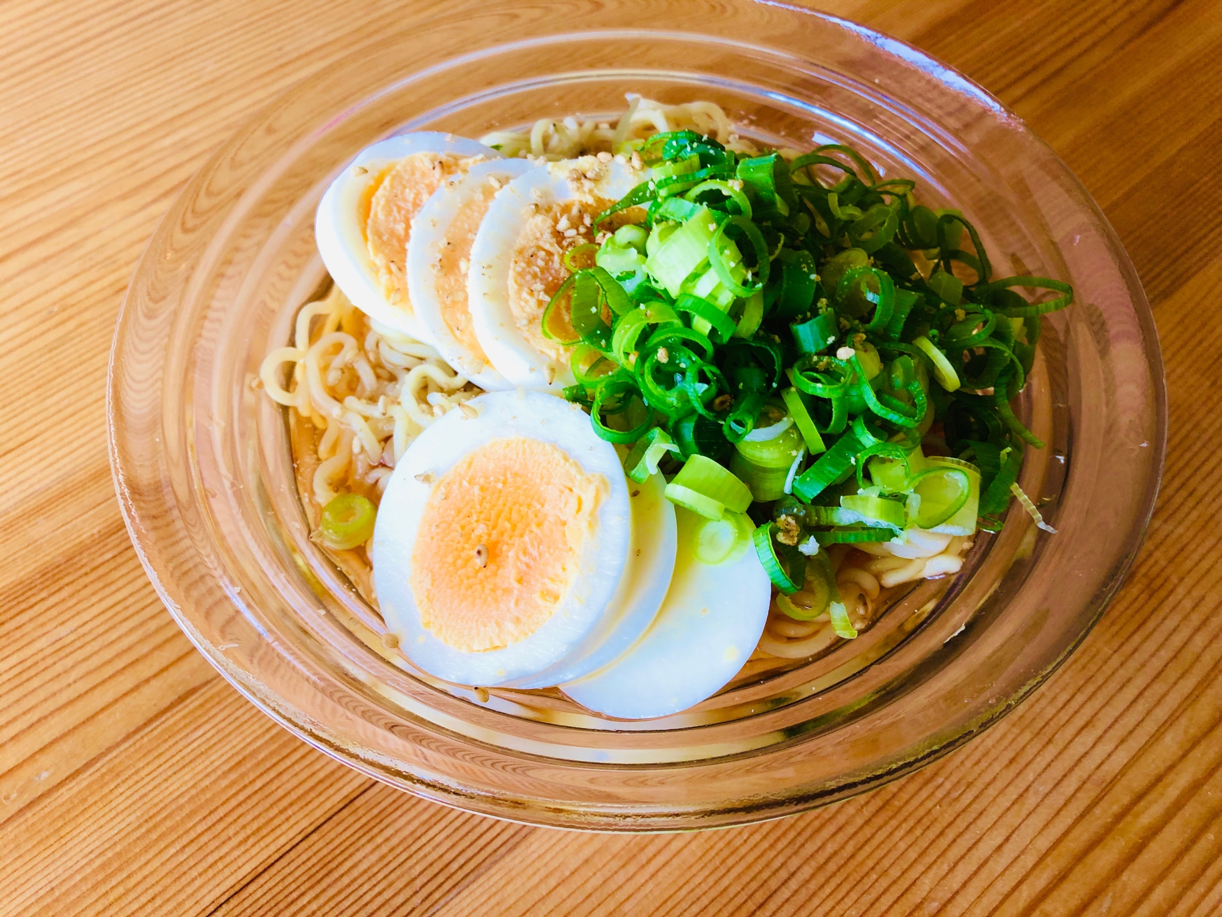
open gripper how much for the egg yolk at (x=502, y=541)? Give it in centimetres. 3.2 cm
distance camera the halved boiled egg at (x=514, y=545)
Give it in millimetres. 182 mm
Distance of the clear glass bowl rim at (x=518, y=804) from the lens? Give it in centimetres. 17.4 cm
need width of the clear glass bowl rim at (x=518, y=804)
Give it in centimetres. 20.2 cm
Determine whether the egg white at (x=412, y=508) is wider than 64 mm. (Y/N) N
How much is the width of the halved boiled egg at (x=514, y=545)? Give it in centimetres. 5.6 cm
